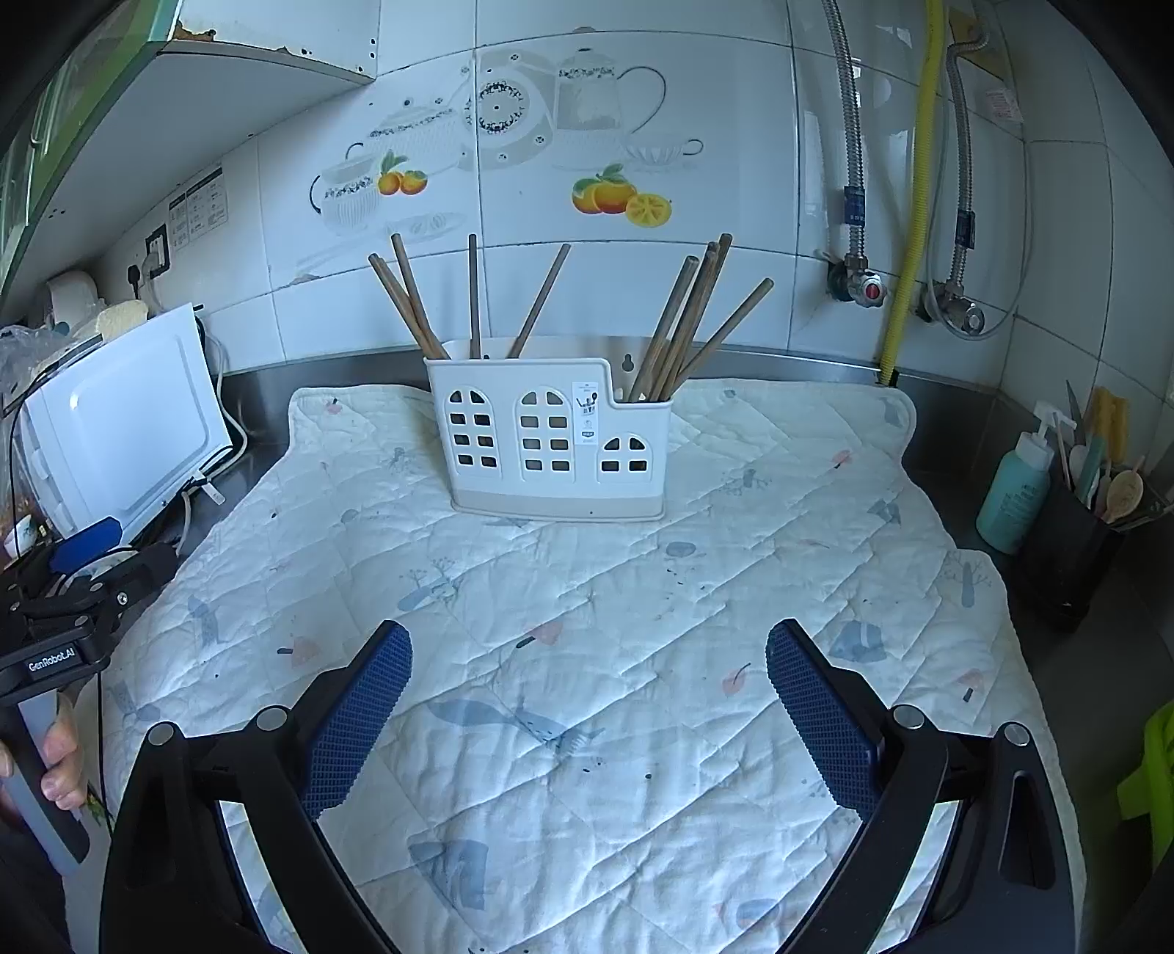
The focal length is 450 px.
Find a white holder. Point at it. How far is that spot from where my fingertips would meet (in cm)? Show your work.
Where the fingertips would meet: at (589, 623), depth ~ 12.9 cm
White holder: at (540, 435), depth ~ 34.8 cm
Ahead = object depth - fingertip depth = 34.8 - 12.9 = 21.9 cm
Right of the fingertips ~ -3.6 cm
Down from the fingertips ~ -8.6 cm
Distance = sqrt(ahead**2 + right**2 + down**2) = sqrt(21.9**2 + (-3.6)**2 + (-8.6)**2) = 23.8 cm
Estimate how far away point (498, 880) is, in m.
0.154
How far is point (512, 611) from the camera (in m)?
0.302
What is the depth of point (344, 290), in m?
0.465
